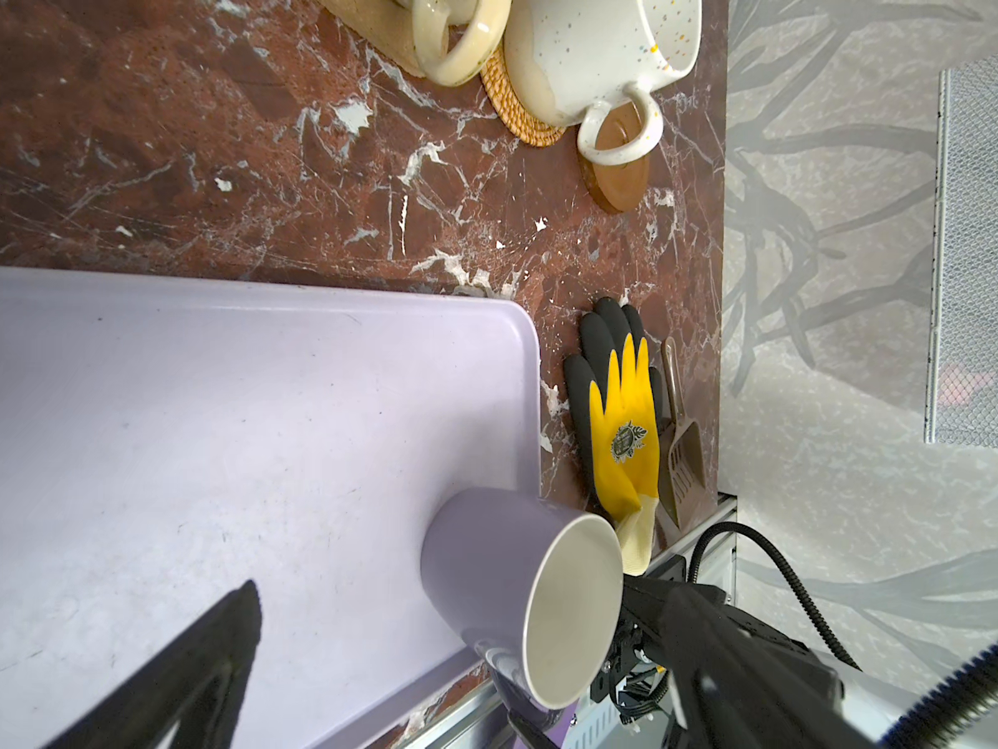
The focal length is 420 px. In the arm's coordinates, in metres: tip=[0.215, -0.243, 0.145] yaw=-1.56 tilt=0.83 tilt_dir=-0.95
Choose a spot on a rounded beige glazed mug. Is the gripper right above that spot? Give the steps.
Rounded beige glazed mug: pixel (589, 55)
Where the gripper would land: (259, 486)
Offset right in the picture ≈ 0.158 m
Offset up in the picture ≈ 0.217 m
Picture right, in the arm's axes = (cos(yaw), sin(yaw)) = (cos(-1.56), sin(-1.56)) = (0.011, -1.000)
Picture up, in the arm's axes = (-sin(yaw), cos(yaw)) = (1.000, 0.011)
Move = offset right · picture right + offset up · picture up = 0.158 · (0.011, -1.000) + 0.217 · (1.000, 0.011) = (0.219, -0.156) m
Goal = tip + move = (0.215, -0.243) + (0.219, -0.156) = (0.434, -0.399) m
Length of the move = √(0.219² + (-0.156)²) = 0.269 m
Lined up (within 0.02 m)? 0.269 ≥ 0.02, so no
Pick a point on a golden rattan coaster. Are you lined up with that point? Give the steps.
Golden rattan coaster: pixel (539, 133)
Where the gripper would land: (259, 486)
Offset right in the picture ≈ 0.194 m
Offset up in the picture ≈ 0.211 m
Picture right, in the arm's axes = (cos(yaw), sin(yaw)) = (cos(-1.56), sin(-1.56)) = (0.011, -1.000)
Picture up, in the arm's axes = (-sin(yaw), cos(yaw)) = (1.000, 0.011)
Move = offset right · picture right + offset up · picture up = 0.194 · (0.011, -1.000) + 0.211 · (1.000, 0.011) = (0.213, -0.192) m
Goal = tip + move = (0.215, -0.243) + (0.213, -0.192) = (0.428, -0.435) m
Length of the move = √(0.213² + (-0.192)²) = 0.287 m
Lined up (within 0.02 m)? 0.287 ≥ 0.02, so no
